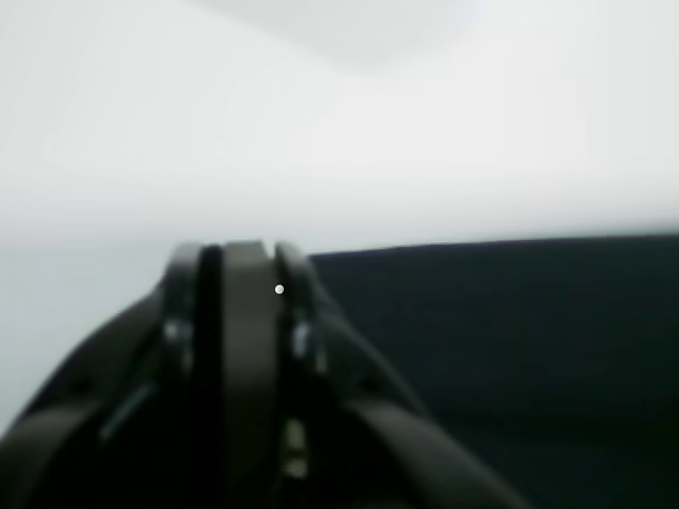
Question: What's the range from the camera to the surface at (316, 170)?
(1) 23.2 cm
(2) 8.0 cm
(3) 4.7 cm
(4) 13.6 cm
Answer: (1) 23.2 cm

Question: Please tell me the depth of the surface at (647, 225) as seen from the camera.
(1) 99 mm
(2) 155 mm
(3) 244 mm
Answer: (3) 244 mm

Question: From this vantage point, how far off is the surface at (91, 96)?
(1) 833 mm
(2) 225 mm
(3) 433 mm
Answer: (2) 225 mm

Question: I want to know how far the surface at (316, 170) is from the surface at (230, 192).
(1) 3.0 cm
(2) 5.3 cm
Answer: (1) 3.0 cm

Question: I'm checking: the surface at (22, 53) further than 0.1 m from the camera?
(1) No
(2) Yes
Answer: (2) Yes

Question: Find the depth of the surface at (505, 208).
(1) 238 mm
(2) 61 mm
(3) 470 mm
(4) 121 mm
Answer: (1) 238 mm

